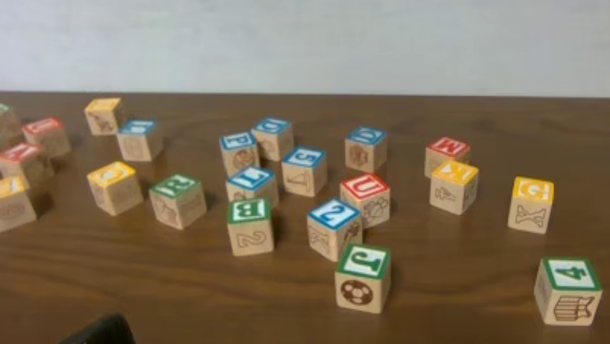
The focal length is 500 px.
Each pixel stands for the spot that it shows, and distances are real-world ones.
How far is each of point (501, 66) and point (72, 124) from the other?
507 mm

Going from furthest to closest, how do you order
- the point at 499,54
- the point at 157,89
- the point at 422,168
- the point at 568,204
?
the point at 157,89 → the point at 499,54 → the point at 422,168 → the point at 568,204

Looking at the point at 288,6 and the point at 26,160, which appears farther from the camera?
the point at 288,6

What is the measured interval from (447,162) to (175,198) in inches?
8.74

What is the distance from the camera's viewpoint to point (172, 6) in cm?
60.7

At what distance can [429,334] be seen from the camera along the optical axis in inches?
11.82

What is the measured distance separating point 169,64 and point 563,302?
0.53 meters

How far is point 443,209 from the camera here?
1.330 ft

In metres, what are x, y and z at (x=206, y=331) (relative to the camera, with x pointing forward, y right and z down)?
(0.321, -0.061, 0.100)

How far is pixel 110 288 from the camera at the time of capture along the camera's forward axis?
36.3 cm

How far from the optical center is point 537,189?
366 mm

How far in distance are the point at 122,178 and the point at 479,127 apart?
0.36 meters

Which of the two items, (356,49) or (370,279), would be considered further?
(356,49)

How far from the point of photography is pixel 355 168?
470 millimetres

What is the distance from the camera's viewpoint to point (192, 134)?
1.831 ft

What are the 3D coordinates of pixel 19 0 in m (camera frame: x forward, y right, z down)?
(0.638, -0.341, -0.207)

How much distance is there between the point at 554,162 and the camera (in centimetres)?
45.3

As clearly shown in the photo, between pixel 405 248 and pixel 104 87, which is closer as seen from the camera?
pixel 405 248

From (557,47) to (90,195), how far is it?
0.52 m

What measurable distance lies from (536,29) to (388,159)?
248 millimetres

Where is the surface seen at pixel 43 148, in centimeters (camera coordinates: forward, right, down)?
(48.9, -23.9, -2.2)

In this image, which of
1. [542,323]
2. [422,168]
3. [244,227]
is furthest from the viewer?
[422,168]

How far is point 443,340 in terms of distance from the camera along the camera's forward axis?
0.967 ft
